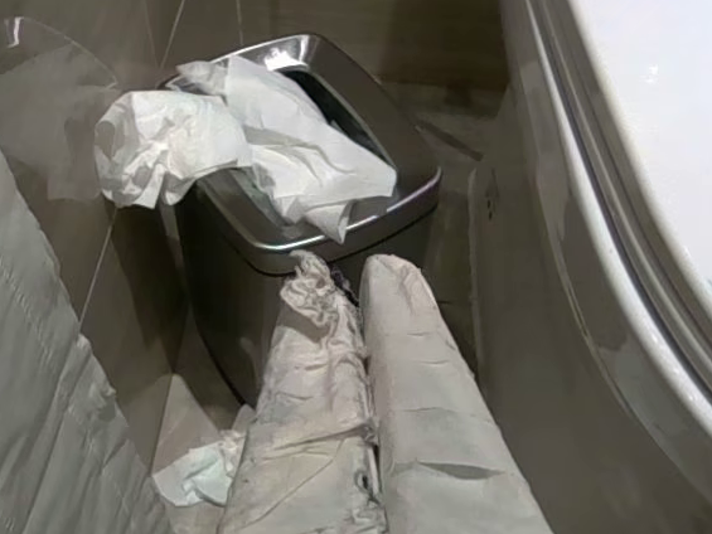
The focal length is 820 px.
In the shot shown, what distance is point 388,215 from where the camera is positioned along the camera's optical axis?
61.4 cm

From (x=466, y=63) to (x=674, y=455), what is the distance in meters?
0.799

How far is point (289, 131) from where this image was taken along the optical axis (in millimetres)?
664

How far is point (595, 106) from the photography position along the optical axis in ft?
1.543

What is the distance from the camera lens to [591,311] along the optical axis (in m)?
0.462

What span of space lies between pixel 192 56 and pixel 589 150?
0.496 meters

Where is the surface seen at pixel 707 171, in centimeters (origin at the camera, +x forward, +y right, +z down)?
(42.7, 17.3, -4.6)

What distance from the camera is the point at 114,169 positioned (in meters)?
0.579

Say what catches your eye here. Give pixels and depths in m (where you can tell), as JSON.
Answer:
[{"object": "steel waste bin", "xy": [306, 237], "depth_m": 0.587}, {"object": "toilet bowl", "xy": [604, 401]}]

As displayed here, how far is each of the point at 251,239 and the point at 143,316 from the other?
0.191 metres

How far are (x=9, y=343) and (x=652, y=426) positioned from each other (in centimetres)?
32.7

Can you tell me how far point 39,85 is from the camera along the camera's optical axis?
0.456 meters

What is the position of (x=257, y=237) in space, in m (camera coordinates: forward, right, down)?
(0.587, -0.072, -0.020)

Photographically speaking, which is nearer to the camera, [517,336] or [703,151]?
[703,151]

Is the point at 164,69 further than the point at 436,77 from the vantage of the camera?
No

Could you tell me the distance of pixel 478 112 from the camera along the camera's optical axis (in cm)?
114.5

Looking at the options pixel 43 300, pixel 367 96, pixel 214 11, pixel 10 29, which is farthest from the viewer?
pixel 214 11

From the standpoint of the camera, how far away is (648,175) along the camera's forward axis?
16.76 inches
